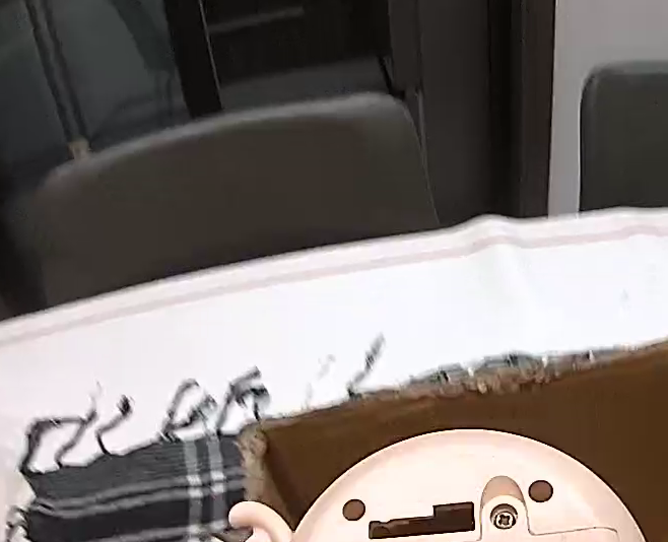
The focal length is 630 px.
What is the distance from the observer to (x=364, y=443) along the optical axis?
0.20m

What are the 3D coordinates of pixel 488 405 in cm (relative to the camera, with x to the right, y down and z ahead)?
(5.0, 4.3, 19.3)

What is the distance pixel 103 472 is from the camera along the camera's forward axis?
384 mm

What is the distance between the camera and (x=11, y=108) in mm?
1355

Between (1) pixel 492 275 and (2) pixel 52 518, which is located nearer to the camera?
(2) pixel 52 518

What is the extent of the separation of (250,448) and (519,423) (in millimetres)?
90

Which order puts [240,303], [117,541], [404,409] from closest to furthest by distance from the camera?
[404,409] → [117,541] → [240,303]

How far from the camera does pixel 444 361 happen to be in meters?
0.41

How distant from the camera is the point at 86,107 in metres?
1.38

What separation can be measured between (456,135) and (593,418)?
1.48 m

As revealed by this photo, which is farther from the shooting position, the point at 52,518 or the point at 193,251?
the point at 193,251

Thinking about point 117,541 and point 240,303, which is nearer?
point 117,541

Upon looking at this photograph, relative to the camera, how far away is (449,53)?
4.816ft

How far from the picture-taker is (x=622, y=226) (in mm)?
505

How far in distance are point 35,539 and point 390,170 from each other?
395 mm

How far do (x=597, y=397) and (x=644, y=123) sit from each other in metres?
0.46

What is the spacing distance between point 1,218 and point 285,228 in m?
1.31

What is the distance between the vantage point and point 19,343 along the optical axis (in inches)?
20.93

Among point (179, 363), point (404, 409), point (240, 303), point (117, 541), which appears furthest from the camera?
point (240, 303)

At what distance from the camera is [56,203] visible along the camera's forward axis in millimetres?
543

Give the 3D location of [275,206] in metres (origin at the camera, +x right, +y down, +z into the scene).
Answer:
(-0.052, -0.057, 0.549)

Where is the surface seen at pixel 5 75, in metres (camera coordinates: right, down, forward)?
(-0.796, -0.501, 1.305)

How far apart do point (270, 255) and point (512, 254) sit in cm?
21.1
